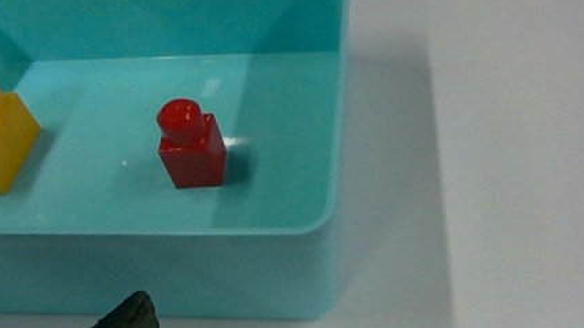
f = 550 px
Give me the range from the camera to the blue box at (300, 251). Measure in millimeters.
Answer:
227 millimeters.
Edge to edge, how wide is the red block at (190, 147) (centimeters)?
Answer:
3.8 centimeters.
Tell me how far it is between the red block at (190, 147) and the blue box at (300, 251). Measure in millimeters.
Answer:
133 millimeters.
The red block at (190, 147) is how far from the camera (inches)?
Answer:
13.0 inches.
